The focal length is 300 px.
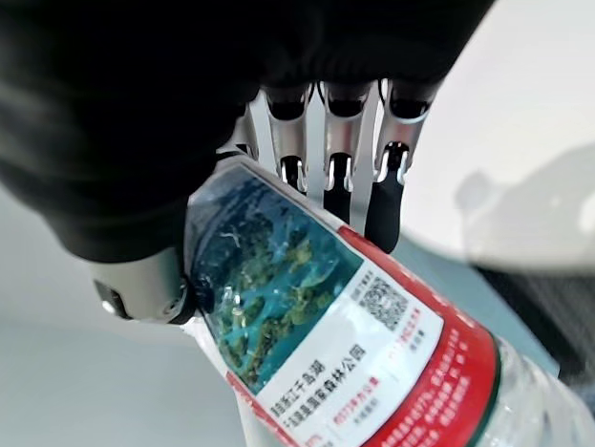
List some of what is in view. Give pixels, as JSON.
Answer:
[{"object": "bottle", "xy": [342, 350]}]

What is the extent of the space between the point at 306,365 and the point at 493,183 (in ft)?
0.910

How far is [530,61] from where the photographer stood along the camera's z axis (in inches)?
10.98

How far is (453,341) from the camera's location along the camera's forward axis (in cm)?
6.9

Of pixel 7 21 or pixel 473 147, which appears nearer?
pixel 7 21

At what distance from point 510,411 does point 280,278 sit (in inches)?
2.35

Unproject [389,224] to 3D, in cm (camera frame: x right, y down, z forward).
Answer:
(3.9, 0.1, 13.0)

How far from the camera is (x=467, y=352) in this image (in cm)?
6.9

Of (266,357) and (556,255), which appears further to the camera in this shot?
(556,255)

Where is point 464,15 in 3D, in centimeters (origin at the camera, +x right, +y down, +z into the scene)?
(2.9, -3.6, 5.6)

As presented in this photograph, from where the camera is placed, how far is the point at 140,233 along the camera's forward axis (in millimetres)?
60

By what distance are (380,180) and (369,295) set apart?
0.058 meters

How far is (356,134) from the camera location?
0.131 metres

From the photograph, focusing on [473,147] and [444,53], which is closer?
[444,53]

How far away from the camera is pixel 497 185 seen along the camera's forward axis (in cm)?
27.3

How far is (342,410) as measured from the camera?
0.066 metres

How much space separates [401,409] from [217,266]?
5.6 cm

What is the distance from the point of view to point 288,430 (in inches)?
2.76
